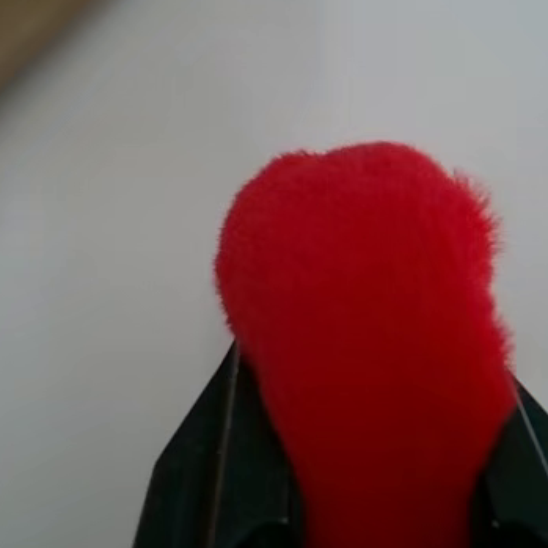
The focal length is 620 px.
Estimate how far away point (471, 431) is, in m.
0.063
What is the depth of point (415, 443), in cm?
6.1
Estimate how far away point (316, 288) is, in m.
0.066
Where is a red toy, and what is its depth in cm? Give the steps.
Position in the image: (355, 261)
Edge pixels: (266, 403), (509, 375)
Span in the image = √((509 - 266)² + (403 - 375)²) = 245 px
Actual span ≈ 2.7 cm
Depth = focal length × actual span / span in the image = 620 × 2.7 / 245 = 6.8 cm
